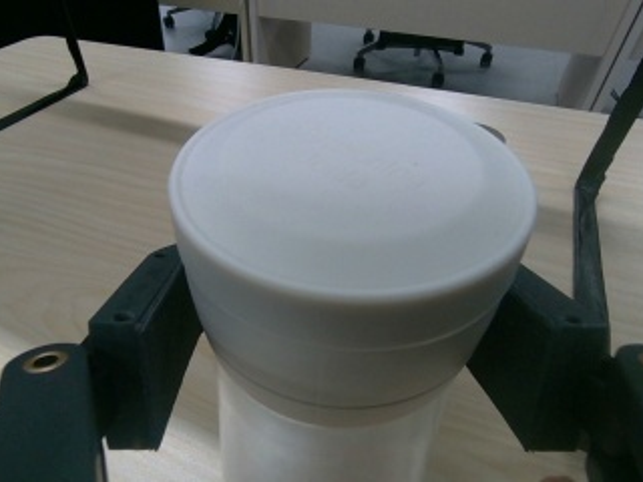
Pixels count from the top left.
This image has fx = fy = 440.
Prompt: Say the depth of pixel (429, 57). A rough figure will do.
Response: approximately 240 cm

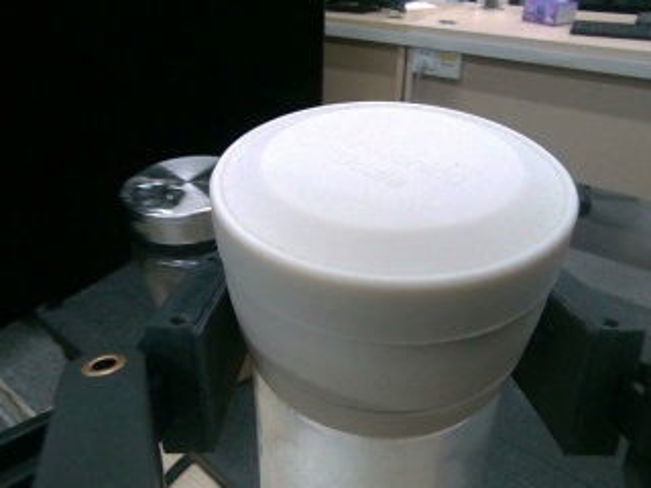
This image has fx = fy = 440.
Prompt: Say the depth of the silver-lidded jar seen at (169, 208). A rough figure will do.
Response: approximately 17 cm

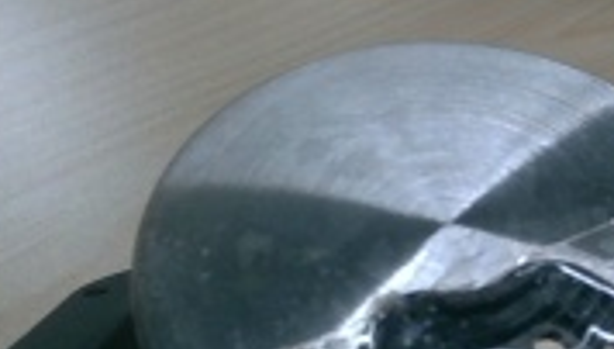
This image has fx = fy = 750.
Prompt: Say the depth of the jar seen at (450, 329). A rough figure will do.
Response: approximately 8 cm

